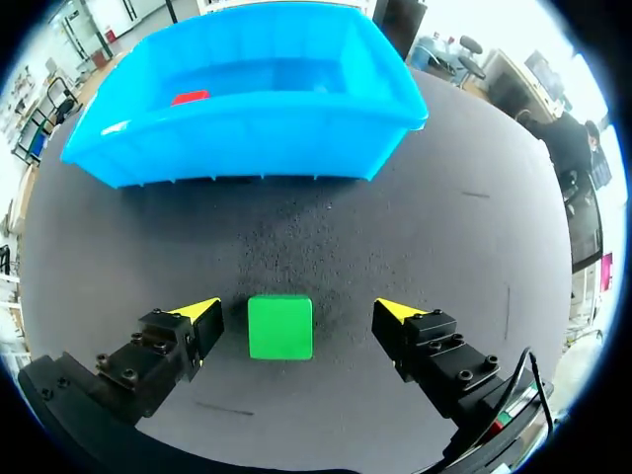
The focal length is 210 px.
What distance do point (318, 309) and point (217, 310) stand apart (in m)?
0.06

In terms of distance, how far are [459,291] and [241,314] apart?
0.15 meters

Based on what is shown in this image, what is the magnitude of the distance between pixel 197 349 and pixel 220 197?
0.310 feet

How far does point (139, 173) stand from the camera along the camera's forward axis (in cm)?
10.9

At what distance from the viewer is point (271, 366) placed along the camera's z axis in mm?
106

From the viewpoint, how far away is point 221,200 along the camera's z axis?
0.13m

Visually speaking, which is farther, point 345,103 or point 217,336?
point 217,336

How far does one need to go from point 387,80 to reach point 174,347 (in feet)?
0.50

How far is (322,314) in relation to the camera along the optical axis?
115 mm

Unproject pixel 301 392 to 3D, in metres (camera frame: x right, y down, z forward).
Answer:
(-0.002, 0.102, 0.102)

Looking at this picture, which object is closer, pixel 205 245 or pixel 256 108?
pixel 256 108

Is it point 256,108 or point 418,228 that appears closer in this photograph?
point 256,108

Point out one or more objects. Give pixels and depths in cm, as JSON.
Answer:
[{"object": "blue plastic box", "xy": [247, 158], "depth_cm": 11.0}, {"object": "green cube", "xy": [280, 328], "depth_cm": 8.7}, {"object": "red cube", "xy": [190, 98], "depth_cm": 11.3}]

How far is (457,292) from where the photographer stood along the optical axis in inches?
4.73

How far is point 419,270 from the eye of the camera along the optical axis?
0.406 ft

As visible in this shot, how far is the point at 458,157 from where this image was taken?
150mm

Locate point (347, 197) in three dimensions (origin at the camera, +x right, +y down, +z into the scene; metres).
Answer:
(0.027, -0.021, 0.133)

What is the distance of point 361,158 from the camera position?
0.360 feet
